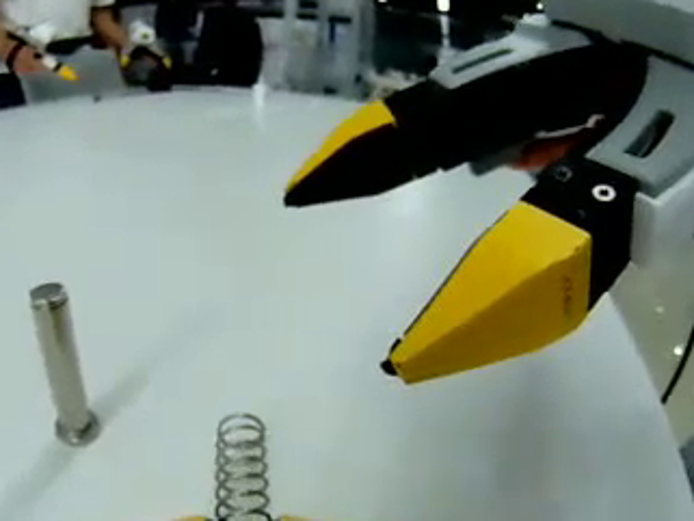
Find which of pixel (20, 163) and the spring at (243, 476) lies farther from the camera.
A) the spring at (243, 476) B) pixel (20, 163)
B) pixel (20, 163)
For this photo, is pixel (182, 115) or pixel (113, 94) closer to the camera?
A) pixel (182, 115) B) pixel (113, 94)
A) pixel (182, 115)
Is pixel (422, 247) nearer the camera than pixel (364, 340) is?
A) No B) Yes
A) No
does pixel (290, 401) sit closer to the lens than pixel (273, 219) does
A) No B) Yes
B) Yes
